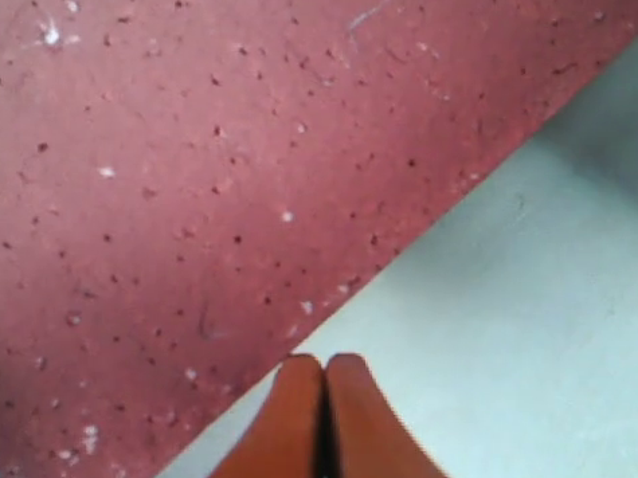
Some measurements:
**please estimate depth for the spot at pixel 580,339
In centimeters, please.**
16.8 centimeters

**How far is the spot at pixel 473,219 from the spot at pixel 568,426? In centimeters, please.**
5.6 centimeters

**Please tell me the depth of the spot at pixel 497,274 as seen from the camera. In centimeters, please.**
16.9 centimeters

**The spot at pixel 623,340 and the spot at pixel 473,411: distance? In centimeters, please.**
4.2 centimeters

